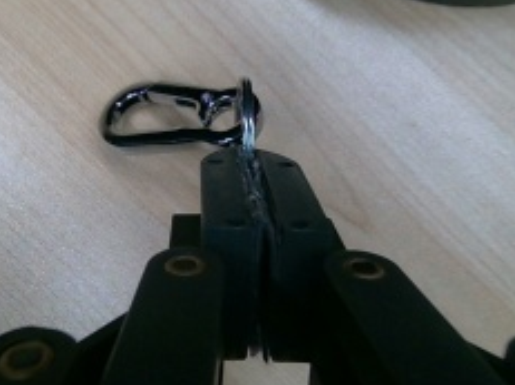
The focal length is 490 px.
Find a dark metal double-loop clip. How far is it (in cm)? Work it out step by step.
Location: (208, 101)
Edge pixels: (180, 85), (180, 143)
Size in the image = 143 - 85 = 58 px
Real size ≈ 1.7 cm
Depth = focal length · real size / size in the image = 490 · 1.7 / 58 = 14.4 cm
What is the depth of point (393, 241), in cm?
14.8
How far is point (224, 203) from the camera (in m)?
0.09
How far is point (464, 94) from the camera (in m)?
0.15
